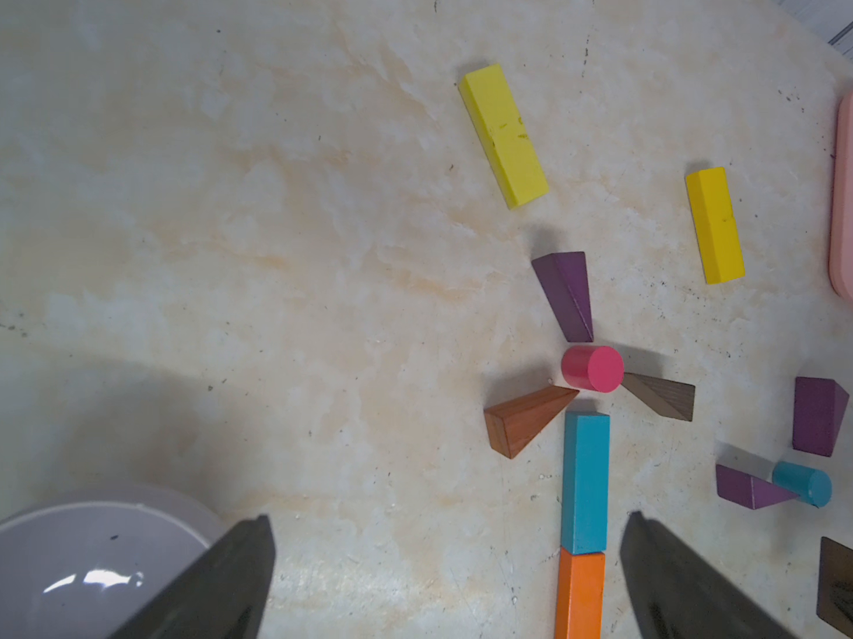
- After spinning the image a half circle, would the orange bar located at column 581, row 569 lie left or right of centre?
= left
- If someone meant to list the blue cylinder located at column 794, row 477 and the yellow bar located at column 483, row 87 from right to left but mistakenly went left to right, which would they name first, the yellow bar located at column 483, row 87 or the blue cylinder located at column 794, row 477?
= the yellow bar
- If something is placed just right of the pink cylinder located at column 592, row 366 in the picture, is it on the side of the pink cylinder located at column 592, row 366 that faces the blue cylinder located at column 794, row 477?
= yes
